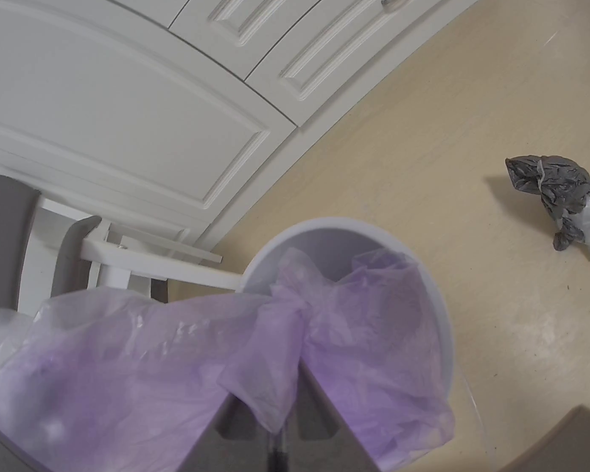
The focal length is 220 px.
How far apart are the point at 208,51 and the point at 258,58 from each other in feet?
0.33

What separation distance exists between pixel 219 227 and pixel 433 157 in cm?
63.9

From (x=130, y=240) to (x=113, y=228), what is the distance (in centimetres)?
6.3

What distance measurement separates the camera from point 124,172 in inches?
16.95

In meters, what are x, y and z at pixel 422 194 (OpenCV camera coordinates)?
(0.234, -0.076, 0.372)

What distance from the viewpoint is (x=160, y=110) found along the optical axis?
0.37 metres

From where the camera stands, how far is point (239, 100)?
42.0 cm

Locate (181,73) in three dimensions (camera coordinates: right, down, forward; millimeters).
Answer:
(-211, -318, 330)

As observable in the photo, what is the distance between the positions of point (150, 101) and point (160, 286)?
93.3 centimetres

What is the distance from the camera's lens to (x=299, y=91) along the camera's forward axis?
1.464 feet

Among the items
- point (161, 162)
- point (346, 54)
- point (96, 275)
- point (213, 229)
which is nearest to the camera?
point (96, 275)

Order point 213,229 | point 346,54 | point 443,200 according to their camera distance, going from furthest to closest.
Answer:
point 213,229, point 346,54, point 443,200

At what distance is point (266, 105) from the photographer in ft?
1.48

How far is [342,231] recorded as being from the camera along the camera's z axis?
0.604ft

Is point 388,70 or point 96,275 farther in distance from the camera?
point 388,70

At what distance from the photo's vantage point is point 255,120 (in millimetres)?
471

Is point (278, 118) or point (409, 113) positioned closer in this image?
point (409, 113)

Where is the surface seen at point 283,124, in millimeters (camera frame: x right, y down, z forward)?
(-24, -273, 502)

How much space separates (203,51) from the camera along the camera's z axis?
315 millimetres

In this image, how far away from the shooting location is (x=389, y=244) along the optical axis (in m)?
0.14

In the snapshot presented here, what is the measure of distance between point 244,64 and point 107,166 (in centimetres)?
39.2

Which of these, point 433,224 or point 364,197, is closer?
point 433,224

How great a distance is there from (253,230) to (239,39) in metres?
0.49
